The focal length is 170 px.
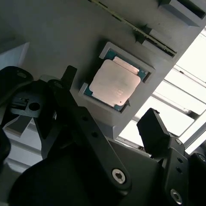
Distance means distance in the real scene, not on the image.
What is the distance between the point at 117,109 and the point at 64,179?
0.136 meters

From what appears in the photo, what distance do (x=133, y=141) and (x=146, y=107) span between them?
57 mm

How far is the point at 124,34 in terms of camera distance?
0.165 metres

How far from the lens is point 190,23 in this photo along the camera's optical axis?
0.148 metres

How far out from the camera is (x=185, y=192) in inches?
2.81

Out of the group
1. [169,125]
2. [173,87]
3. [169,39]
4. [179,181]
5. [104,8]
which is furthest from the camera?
[169,125]

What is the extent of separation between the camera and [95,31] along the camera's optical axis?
0.164m

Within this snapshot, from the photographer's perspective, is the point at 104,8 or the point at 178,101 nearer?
the point at 104,8

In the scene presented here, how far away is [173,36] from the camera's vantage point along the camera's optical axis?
0.166 meters

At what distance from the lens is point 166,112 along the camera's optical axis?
216 millimetres

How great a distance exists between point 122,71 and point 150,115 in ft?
0.171

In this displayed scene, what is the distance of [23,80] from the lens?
9.3cm

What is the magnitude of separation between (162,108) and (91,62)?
10.6 cm

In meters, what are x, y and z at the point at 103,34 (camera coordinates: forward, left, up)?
(0.165, -0.001, 0.067)

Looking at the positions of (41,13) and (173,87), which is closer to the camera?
(41,13)

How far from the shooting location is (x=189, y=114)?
22.0 cm

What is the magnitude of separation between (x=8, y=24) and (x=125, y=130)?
179mm

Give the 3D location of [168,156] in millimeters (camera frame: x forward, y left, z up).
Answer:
(92, -35, -29)

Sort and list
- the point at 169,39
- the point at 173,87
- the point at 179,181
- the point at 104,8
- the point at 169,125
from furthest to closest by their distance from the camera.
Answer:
the point at 169,125, the point at 173,87, the point at 169,39, the point at 104,8, the point at 179,181

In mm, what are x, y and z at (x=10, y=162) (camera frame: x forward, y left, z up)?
(259, 142, -91)

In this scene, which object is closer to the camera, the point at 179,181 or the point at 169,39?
the point at 179,181

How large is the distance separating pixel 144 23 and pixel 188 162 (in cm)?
12.8

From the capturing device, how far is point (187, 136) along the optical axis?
9.23 inches
